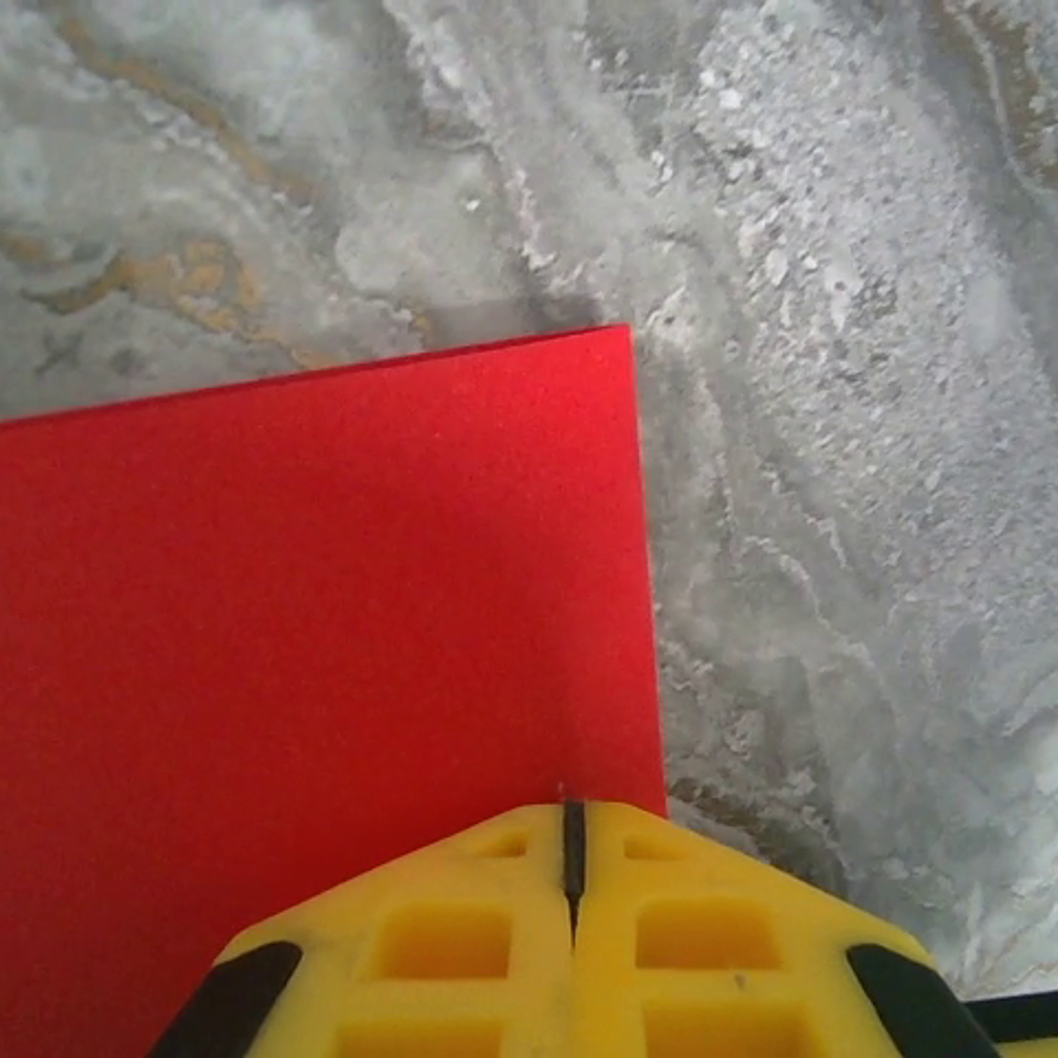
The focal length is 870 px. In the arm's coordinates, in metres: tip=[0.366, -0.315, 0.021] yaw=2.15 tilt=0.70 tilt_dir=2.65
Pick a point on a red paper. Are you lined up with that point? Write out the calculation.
Red paper: at (192, 655)
Going straight down, the gripper lands at: (557, 845)
Error right in the picture ≈ -0.037 m
Error up in the picture ≈ 0.028 m
Picture right, in the arm's axes = (cos(yaw), sin(yaw)) = (cos(2.15), sin(2.15)) = (-0.547, 0.837)
Picture up, in the arm's axes = (-sin(yaw), cos(yaw)) = (-0.837, -0.547)
Move = error right × picture right + error up × picture up = -0.037 × (-0.547, 0.837) + 0.028 × (-0.837, -0.547) = (-0.003, -0.046) m
Target = tip + move = (0.366, -0.315) + (-0.003, -0.046) = (0.363, -0.361) m
Length of the move = √((-0.003)² + (-0.046)²) = 0.046 m
Lined up (within 0.02 m)? 0.046 ≥ 0.02, so no
